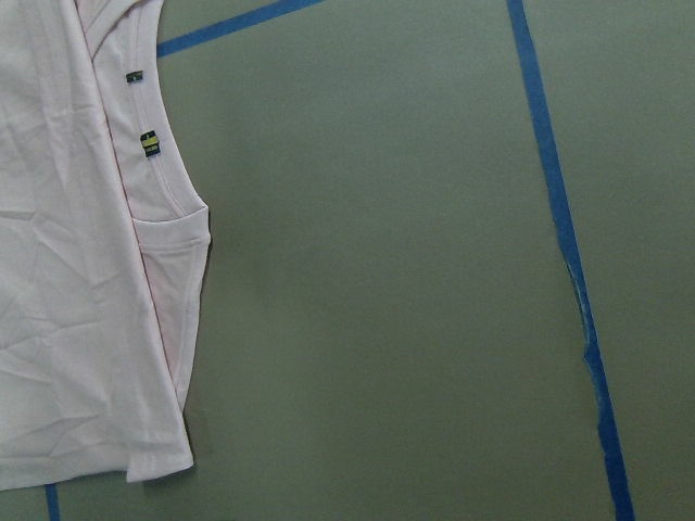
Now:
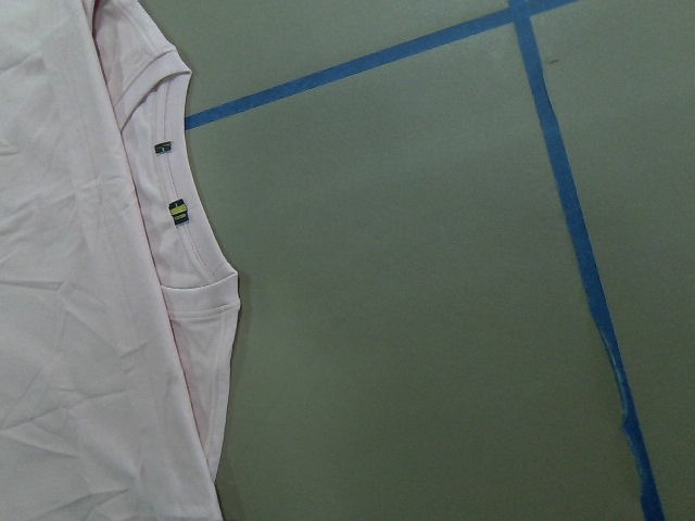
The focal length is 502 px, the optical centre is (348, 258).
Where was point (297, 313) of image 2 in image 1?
[267, 244]
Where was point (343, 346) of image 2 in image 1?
[312, 278]
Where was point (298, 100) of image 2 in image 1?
[271, 26]
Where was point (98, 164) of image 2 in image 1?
[69, 92]
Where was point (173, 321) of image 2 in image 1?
[144, 254]
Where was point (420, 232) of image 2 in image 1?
[392, 163]
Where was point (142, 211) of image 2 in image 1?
[114, 142]
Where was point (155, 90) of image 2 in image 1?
[127, 16]
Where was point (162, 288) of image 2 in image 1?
[133, 220]
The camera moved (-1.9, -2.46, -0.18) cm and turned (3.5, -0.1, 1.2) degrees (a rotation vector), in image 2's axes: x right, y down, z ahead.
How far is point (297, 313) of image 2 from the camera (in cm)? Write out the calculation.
Match in image 1: (267, 244)
Lens distortion: small
With the camera's turn undone = (267, 244) rotated by (-3.5, 0.1, -1.2) degrees = (268, 276)
Parallax in y = 276 - 313 = -37 px
Pixels from centre = 276 - 258 = 18 px
Depth = (focal length * move down - pixels from centre * move ahead) / parallax = (502 * (-2.46) - 18 * (-0.18)) / (-37) = (-1234.92 - (-3.24)) / (-37) = -1231.68 / (-37) = 33.3 cm
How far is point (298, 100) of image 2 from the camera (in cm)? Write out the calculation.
Match in image 1: (271, 26)
Lens distortion: small
With the camera's turn undone = (271, 26) rotated by (-3.5, 0.1, -1.2) degrees = (269, 64)
Parallax in y = 64 - 100 = -36 px
Pixels from centre = 64 - 258 = -194 px
Depth = (focal length * move down - pixels from centre * move ahead) / parallax = (502 * (-2.46) - (-194) * (-0.18)) / (-36) = (-1234.92 - 34.92) / (-36) = -1269.84 / (-36) = 35.3 cm
